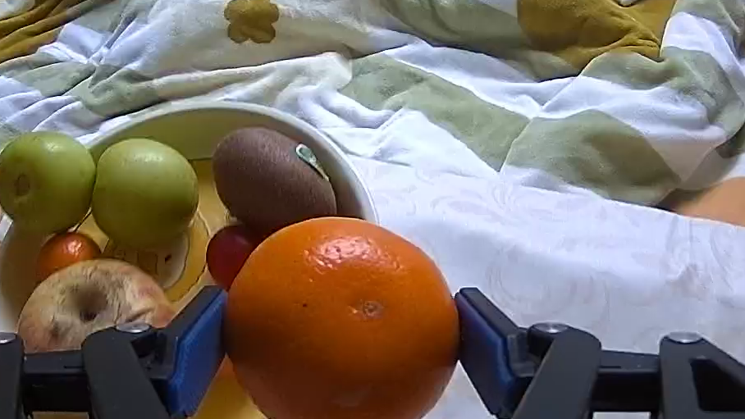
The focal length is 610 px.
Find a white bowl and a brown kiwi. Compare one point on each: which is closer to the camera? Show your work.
White bowl: at (194, 129), depth ≈ 32.3 cm
Brown kiwi: at (271, 184), depth ≈ 26.3 cm
Depths: 26.3 < 32.3
Closer to the camera: brown kiwi
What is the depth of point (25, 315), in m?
0.219
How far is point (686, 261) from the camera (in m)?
0.255
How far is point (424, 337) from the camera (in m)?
0.117
